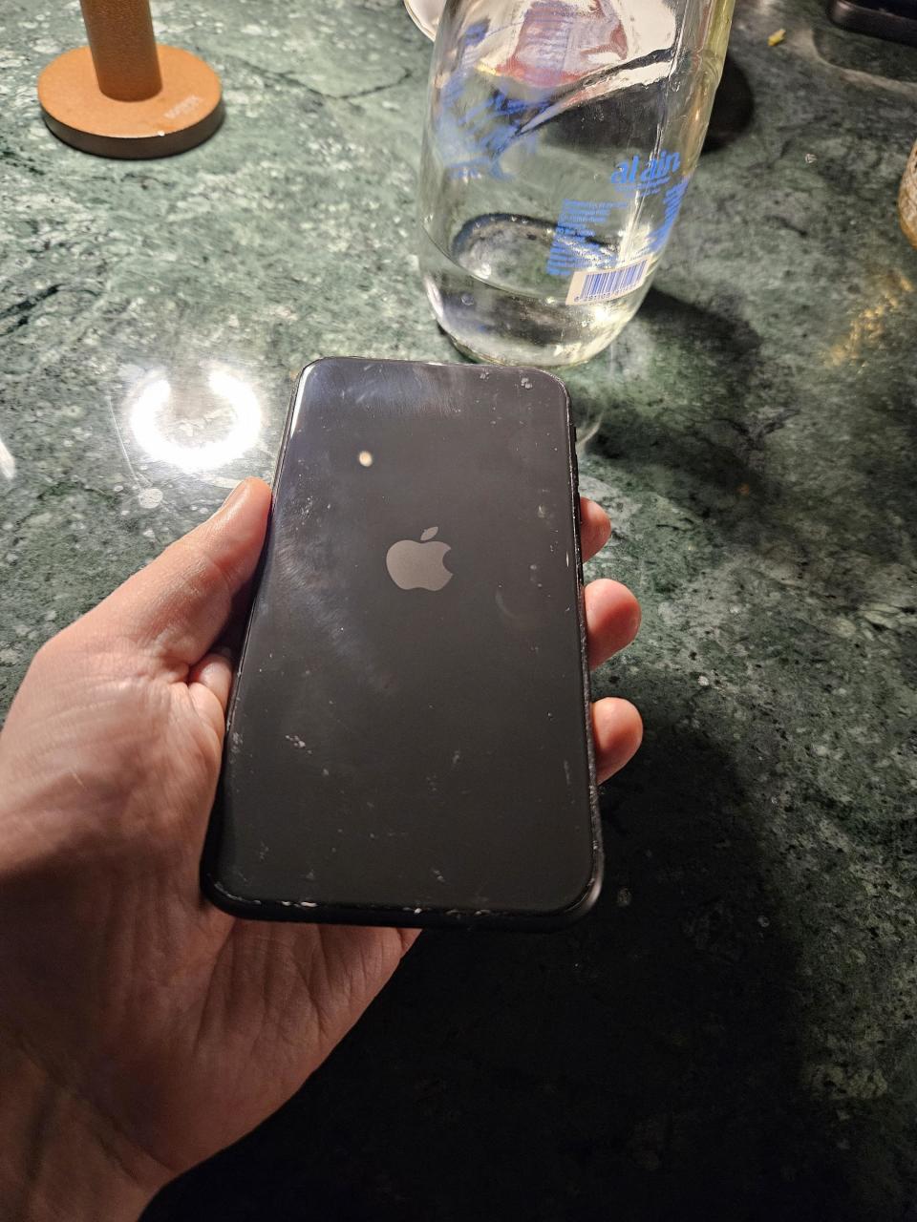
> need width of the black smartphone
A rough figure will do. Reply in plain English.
The physical width of the black smartphone comes out to 8 cm.
